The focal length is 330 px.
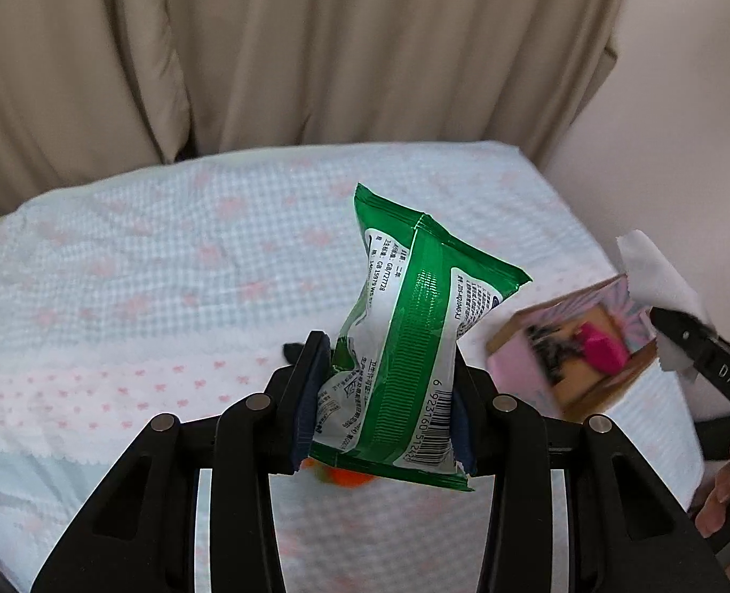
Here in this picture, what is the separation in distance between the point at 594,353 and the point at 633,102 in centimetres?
67.4

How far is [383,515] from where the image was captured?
33.2cm

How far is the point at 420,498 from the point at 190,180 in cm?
62.7

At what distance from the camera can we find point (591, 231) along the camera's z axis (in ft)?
2.607

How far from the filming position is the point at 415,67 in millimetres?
605

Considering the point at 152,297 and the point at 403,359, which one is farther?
the point at 152,297

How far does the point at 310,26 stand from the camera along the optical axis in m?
0.480

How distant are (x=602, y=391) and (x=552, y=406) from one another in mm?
142

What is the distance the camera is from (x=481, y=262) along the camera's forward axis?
106 mm

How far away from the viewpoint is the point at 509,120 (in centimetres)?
82.6

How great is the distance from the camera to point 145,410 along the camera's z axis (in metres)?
0.340

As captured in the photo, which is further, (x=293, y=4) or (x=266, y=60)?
(x=266, y=60)

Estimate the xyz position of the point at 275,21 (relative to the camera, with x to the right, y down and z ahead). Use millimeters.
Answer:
(-168, -476, 411)

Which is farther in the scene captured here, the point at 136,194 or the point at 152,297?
the point at 136,194

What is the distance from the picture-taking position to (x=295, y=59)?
517 millimetres

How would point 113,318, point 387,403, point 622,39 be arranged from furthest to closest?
1. point 622,39
2. point 113,318
3. point 387,403

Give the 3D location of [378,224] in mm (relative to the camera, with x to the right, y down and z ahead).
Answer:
(4, -23, 105)

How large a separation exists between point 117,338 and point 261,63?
0.532m

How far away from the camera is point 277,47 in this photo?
466 mm

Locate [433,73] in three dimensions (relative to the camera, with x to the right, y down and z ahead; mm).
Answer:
(152, -507, 615)

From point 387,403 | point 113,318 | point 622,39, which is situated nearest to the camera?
point 387,403

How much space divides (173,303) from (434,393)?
450 millimetres

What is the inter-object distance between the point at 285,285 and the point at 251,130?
1.251ft
